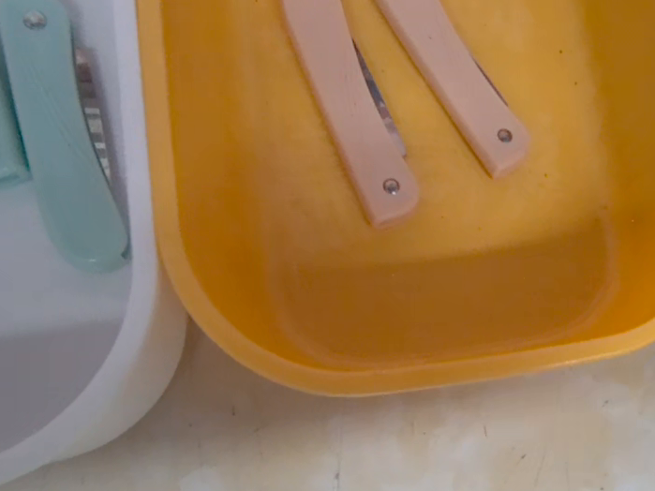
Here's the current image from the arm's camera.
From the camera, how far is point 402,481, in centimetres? Roughly 22.0 centimetres.
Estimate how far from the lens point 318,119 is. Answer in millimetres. Roughly 261 millimetres.
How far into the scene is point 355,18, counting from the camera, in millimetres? Roughly 273 millimetres.
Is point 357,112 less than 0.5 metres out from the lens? Yes.
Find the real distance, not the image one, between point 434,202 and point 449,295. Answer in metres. Roughly 0.035 metres.
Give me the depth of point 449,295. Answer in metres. Roughly 0.235 metres.
